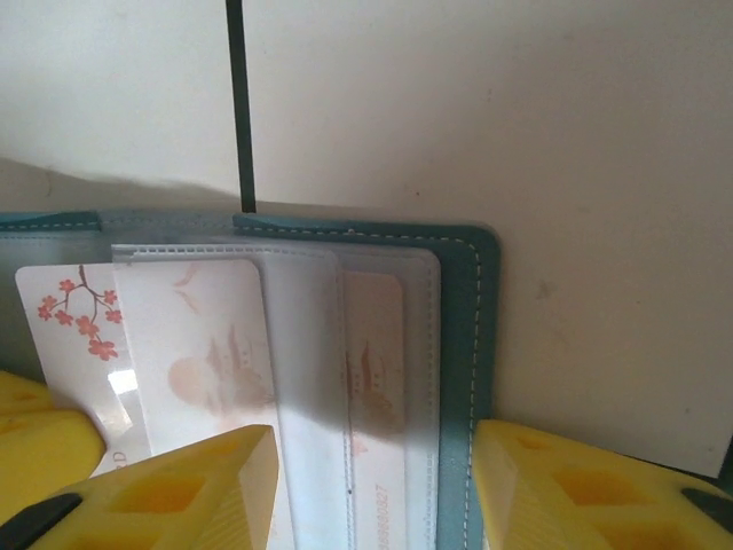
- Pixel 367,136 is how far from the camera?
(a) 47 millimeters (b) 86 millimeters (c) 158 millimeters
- b
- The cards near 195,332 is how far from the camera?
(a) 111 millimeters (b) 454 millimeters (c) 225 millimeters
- a
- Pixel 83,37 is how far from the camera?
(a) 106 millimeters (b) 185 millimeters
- a
